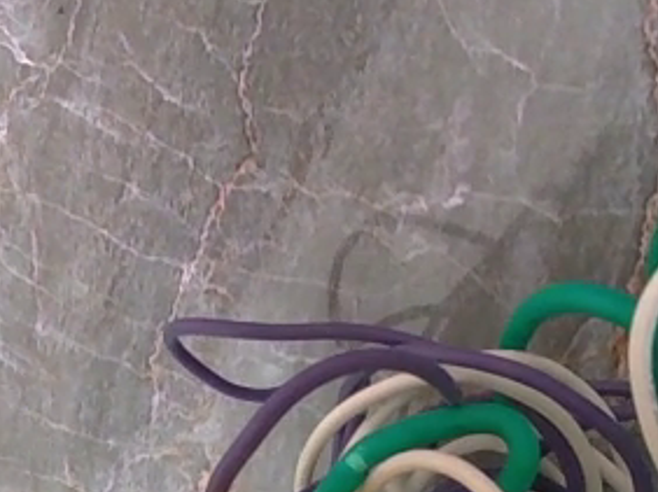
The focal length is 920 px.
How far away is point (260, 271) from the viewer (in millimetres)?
133

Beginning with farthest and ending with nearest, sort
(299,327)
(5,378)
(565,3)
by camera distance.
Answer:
(5,378)
(299,327)
(565,3)

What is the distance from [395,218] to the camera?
123mm

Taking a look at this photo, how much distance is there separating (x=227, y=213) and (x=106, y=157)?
2.2 cm

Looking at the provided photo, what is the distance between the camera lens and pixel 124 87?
0.445 feet

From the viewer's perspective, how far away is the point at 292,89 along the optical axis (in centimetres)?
12.5

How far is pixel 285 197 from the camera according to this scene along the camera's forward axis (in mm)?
129

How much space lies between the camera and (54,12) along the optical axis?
138mm

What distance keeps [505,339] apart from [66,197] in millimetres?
73

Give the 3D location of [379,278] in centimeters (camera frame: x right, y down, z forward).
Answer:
(0.7, 0.5, 12.6)

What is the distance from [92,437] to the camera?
0.501 ft

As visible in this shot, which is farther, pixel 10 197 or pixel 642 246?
pixel 10 197

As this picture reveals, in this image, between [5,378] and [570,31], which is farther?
[5,378]

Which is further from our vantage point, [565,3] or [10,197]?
[10,197]

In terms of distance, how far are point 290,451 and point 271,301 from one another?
2.3cm

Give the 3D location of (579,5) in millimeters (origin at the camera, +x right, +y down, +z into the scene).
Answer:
(30, -28, 109)

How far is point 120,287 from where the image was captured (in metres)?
0.144

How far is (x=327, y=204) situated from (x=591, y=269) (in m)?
0.036

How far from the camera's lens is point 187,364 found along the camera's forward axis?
0.463 feet

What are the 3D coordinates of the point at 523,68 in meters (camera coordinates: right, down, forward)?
(0.024, -0.022, 0.113)

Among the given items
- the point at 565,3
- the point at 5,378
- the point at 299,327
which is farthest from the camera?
the point at 5,378

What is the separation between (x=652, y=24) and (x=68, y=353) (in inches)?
4.02

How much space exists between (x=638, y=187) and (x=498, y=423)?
0.121 feet
